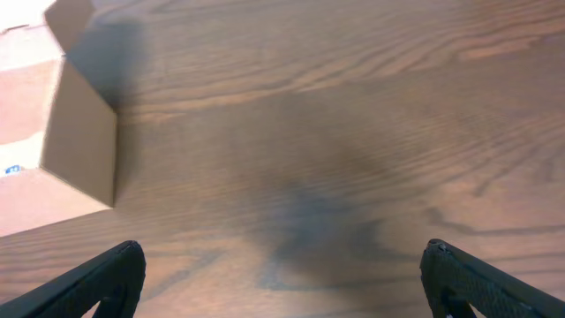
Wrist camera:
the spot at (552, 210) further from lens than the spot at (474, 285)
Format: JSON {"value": true}
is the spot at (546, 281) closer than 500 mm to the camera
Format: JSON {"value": true}
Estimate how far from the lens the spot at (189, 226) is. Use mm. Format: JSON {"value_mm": 290}
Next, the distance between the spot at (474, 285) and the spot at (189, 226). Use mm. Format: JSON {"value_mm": 263}
